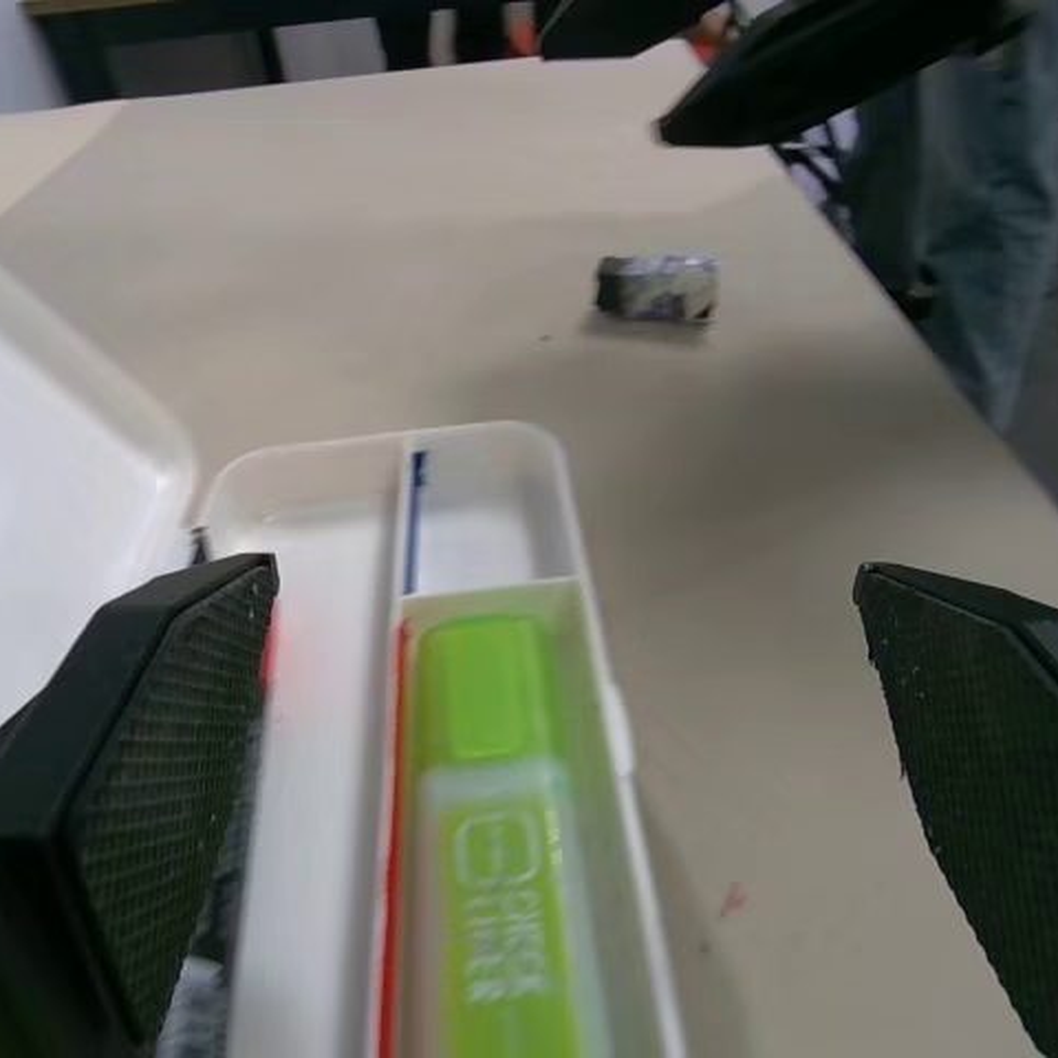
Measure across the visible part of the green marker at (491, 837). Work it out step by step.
Physical span ≈ 2.6 cm
Endpoints: (413, 837), (576, 837)
Apparent span = 576 - 413 = 163 px
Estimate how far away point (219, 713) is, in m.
0.083
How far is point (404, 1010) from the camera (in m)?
0.122
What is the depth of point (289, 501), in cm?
22.0
